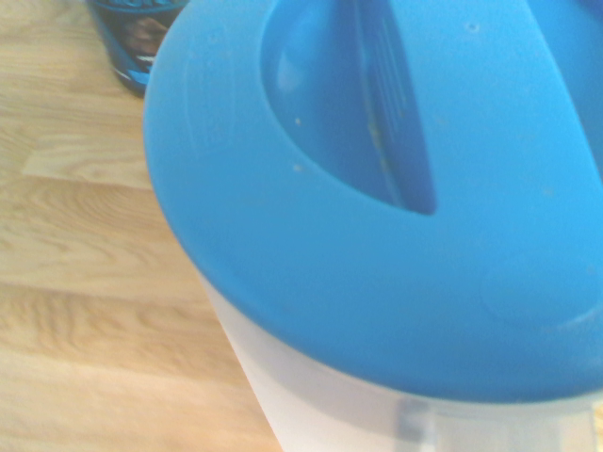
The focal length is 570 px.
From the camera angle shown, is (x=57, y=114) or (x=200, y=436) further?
(x=57, y=114)

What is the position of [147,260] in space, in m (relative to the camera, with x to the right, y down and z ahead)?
(-0.126, 0.032, 0.465)

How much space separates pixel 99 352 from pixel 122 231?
0.353 ft

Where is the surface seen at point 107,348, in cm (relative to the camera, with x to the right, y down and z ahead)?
(-14.3, 9.4, 42.2)

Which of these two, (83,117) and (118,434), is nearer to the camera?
(118,434)

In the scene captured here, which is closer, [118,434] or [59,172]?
[118,434]

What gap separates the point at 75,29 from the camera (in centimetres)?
63.5

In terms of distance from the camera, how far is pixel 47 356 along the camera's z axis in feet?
1.376

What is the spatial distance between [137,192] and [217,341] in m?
0.163

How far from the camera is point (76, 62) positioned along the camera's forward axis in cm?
60.7

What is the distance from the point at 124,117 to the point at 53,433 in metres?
0.297

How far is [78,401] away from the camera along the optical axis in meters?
0.400

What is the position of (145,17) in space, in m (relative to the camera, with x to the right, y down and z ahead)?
(-0.132, -0.172, 0.486)

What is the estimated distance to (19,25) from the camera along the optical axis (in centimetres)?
64.2

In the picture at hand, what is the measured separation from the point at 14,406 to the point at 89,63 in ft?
1.180

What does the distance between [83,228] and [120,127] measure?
11.6 cm

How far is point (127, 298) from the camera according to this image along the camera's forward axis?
44.5 cm

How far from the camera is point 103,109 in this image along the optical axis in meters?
0.566

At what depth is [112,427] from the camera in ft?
1.279

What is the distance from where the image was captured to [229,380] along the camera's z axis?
40.6 cm

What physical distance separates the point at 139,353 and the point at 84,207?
0.498 ft
